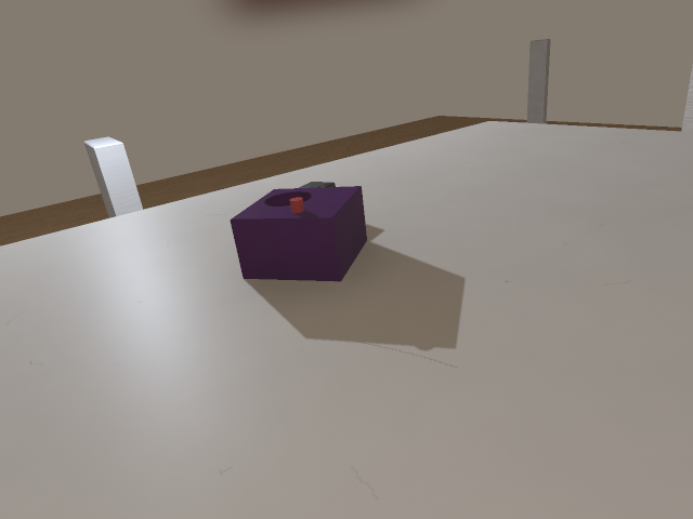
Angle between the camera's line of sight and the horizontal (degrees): 24 deg
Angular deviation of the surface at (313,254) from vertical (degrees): 0 deg
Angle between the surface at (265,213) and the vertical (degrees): 89 deg
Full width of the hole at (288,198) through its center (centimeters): 3 centimetres
